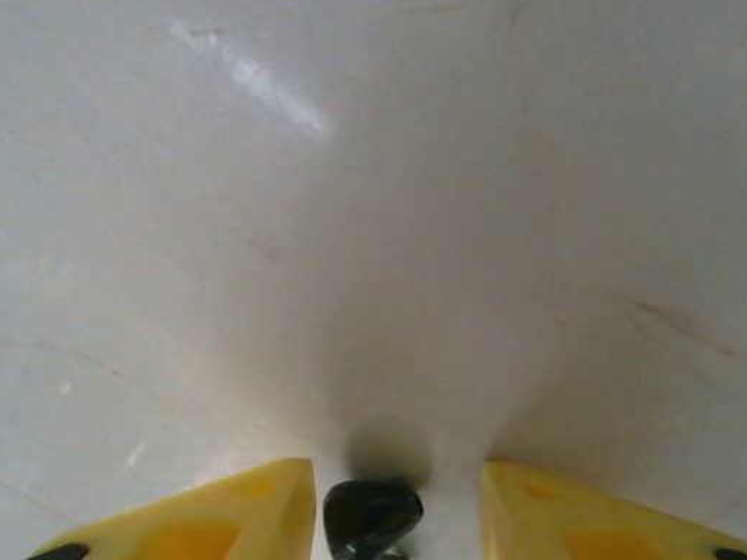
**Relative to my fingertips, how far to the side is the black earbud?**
left by 0.5 centimeters

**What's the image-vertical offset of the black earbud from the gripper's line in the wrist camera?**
down by 0.4 centimeters

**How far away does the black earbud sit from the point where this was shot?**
9.1 centimeters

